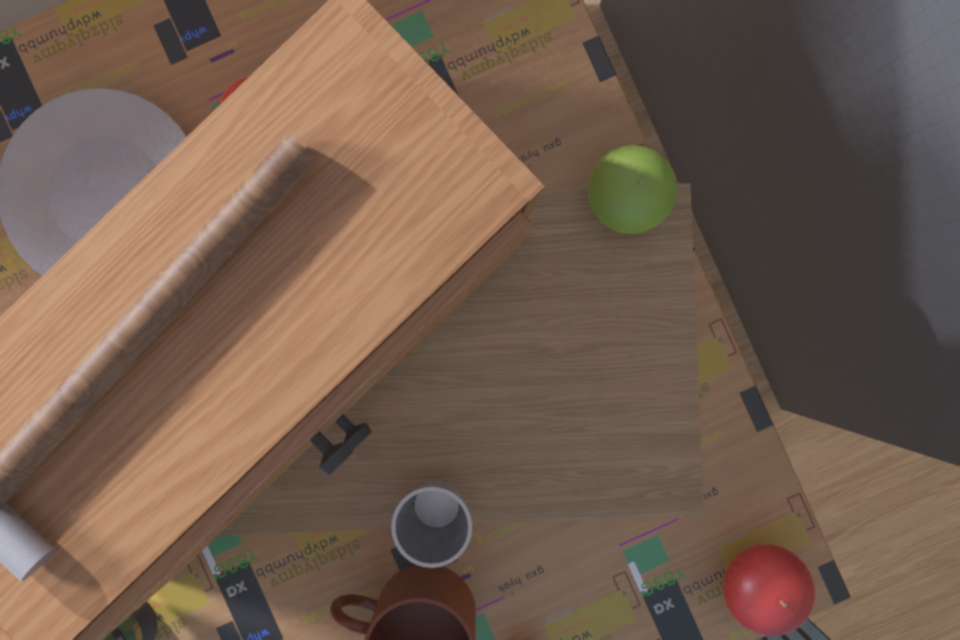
I need to know: is the cup located at (432, 524) over 40cm from the camera?
Answer:
yes
distance from camera to the mug located at (415, 614), in cm?
Answer:
87.7
Determine whether the surface at (834, 550) is positioned at a distance of less than 400cm from the camera.
Answer:
yes
The surface at (823, 196): how much farther than the surface at (535, 252), in cm?
Answer:
27.1
